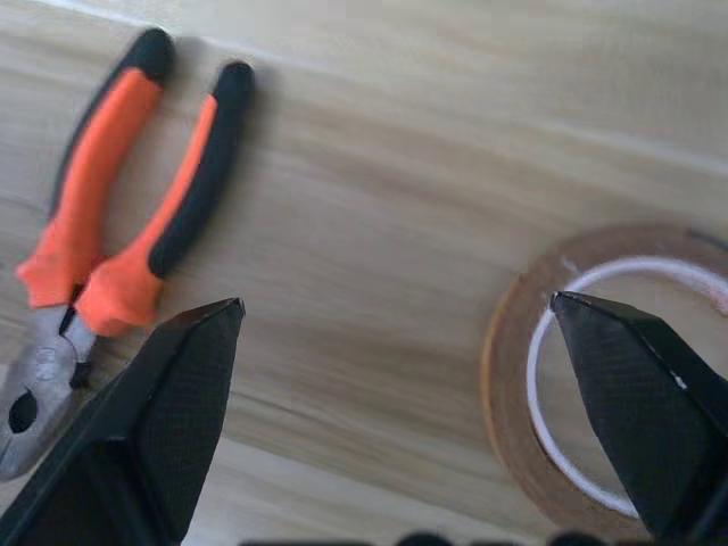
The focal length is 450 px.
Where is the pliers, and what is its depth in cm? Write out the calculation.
Pixel: (117, 298)
Opposite edges: (41, 237), (161, 287)
Size in the image = sqrt((161 - 41)**2 + (287 - 237)**2) = 130 px
Actual size ~ 4.3 cm
Depth = focal length * actual size / size in the image = 450 * 4.3 / 130 = 14.9 cm
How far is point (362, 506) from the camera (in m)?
0.151
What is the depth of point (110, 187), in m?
0.162
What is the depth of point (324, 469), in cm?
15.3
